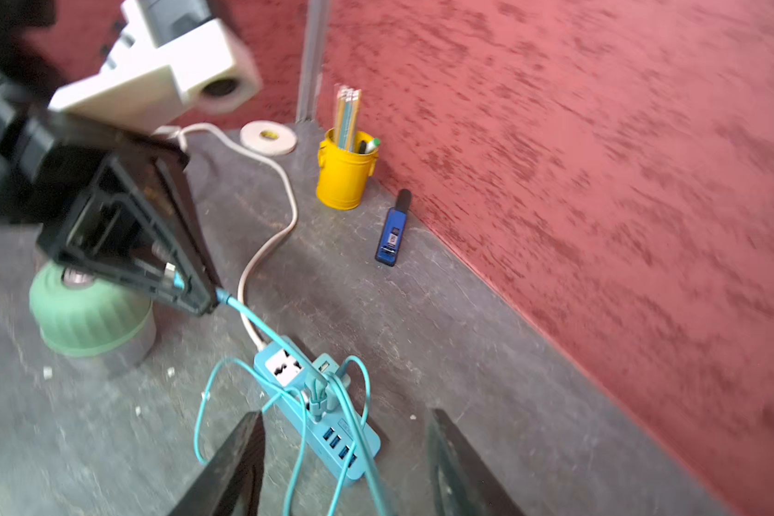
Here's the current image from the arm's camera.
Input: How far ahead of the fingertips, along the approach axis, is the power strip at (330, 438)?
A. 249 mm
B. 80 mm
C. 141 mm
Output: C
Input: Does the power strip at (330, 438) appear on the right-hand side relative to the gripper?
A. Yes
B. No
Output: B
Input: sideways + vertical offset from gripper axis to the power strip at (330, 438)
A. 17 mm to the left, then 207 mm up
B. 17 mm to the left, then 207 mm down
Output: B
